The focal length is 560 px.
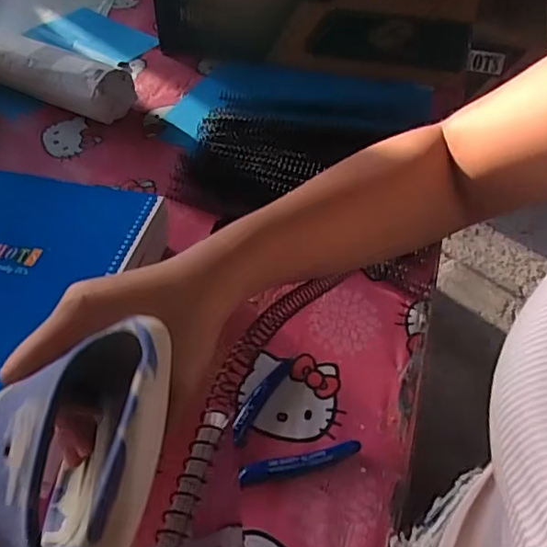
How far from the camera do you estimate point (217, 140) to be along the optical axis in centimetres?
66.0

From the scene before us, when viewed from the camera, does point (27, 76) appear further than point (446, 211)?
Yes

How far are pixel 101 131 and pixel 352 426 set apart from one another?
0.48 m

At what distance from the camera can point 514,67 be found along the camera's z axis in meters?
1.89

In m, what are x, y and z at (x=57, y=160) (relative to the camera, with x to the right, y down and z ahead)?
(-0.267, -0.140, 0.671)

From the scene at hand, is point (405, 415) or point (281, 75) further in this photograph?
point (281, 75)

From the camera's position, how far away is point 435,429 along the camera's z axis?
130.8cm

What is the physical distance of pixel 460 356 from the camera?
1.45 metres

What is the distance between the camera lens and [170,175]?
63.7cm

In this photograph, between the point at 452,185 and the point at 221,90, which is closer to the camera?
the point at 452,185

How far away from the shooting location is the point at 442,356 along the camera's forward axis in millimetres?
1445

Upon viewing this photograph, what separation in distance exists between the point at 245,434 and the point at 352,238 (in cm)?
19.9

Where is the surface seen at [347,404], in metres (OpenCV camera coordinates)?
(0.057, 0.101, 0.468)

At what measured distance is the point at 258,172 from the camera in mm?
617

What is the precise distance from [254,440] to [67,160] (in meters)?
0.42

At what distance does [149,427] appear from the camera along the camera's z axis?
203mm

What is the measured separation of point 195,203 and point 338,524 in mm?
351

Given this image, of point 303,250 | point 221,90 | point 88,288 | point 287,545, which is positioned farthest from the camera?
point 221,90

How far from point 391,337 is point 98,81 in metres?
0.47

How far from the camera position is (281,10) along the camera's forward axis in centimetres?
79.5

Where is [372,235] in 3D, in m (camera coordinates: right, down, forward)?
(0.057, -0.023, 0.329)

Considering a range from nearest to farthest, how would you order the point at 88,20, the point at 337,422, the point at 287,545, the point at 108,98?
the point at 287,545
the point at 337,422
the point at 108,98
the point at 88,20

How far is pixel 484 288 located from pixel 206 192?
4.061ft
